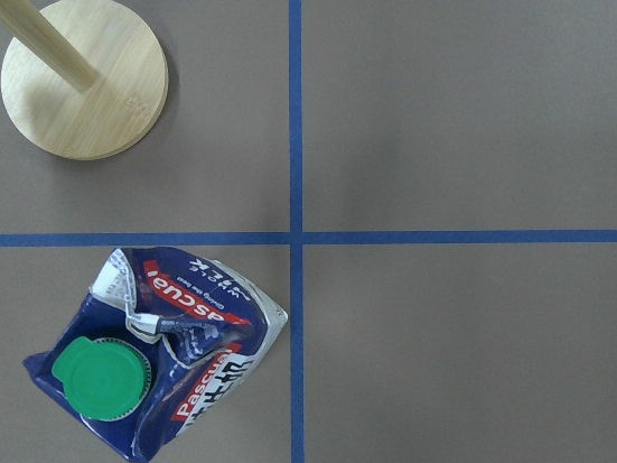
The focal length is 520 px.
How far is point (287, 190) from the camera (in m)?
0.411
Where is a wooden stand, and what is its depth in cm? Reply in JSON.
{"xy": [84, 100], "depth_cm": 40.1}
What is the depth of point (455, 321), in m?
0.408
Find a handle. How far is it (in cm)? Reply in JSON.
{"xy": [29, 27], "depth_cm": 31.4}
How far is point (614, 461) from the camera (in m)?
0.403
